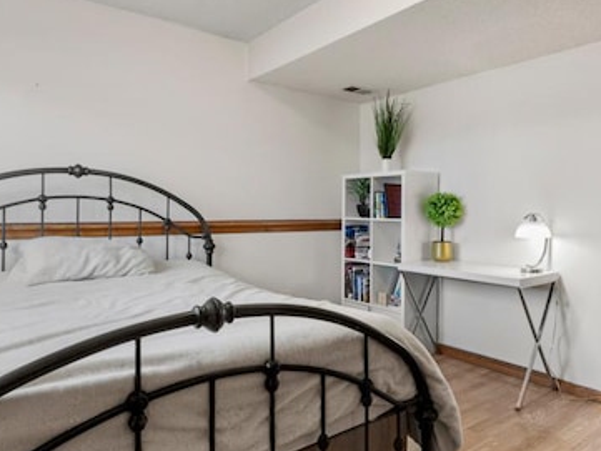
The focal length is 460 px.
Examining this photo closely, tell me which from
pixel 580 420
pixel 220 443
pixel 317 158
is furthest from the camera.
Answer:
pixel 317 158

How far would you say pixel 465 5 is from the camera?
2.07 metres

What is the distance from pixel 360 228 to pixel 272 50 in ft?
5.07

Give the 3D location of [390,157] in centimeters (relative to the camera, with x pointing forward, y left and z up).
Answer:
(360, -73, 55)

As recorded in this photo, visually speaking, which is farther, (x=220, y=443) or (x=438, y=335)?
(x=438, y=335)

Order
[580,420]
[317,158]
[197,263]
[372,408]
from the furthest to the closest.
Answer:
[317,158] → [197,263] → [580,420] → [372,408]

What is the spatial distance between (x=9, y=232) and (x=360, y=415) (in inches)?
89.1

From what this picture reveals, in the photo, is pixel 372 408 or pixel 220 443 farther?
pixel 372 408

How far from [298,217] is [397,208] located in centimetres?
84

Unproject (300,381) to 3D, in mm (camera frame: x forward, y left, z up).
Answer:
(1286, -10, -423)

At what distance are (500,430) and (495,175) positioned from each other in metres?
1.64

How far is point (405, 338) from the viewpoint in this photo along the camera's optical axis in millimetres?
1497

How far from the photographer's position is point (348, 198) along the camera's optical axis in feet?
12.7

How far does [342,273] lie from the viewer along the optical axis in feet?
13.1

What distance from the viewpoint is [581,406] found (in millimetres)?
2396

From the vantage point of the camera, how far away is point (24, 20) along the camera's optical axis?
9.26 ft

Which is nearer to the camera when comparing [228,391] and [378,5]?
[228,391]

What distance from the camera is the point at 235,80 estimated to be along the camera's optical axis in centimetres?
348

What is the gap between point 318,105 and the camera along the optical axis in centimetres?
388

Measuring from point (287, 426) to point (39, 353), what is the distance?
0.66 meters

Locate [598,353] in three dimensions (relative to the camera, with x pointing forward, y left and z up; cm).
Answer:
(246, -173, -74)

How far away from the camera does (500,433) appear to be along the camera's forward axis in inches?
85.6

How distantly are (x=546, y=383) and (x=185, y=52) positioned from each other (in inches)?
126
